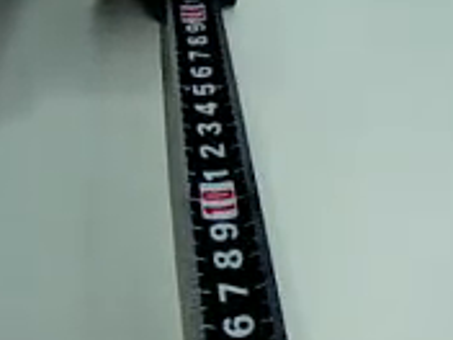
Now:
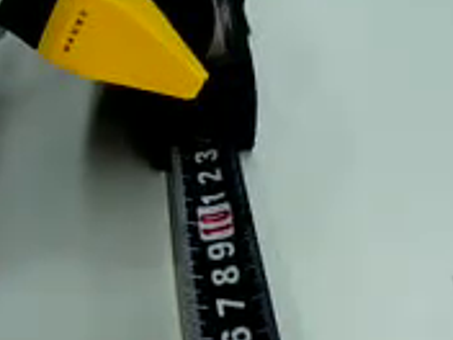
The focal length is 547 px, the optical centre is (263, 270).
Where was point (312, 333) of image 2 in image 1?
[284, 131]
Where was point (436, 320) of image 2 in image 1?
[386, 125]
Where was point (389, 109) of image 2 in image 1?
out of view
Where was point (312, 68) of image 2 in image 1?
out of view
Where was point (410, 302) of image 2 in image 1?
[365, 112]
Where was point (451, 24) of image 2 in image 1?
out of view
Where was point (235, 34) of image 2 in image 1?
out of view
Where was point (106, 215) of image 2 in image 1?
[114, 60]
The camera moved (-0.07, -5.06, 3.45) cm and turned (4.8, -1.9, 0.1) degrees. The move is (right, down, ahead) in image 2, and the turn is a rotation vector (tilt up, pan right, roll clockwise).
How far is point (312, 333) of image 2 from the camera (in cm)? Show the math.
Match in image 1: (284, 131)
Lens distortion: small
Without the rotation = (284, 131) rotated by (-4.8, 1.9, -0.1) degrees = (301, 179)
Disparity in y = 179 - 333 = -154 px
Pixels from centre = 179 - 270 = -91 px
Depth = (focal length * move down - pixels from centre * move ahead) / disparity = (547 * (-5.06) - (-91) * 3.45) / (-154) = (-2767.82 - (-313.95)) / (-154) = -2453.87 / (-154) = 15.9 cm
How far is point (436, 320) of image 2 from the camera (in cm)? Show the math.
Match in image 1: (386, 125)
Lens distortion: too large to triangulate
Depth: about 15.4 cm
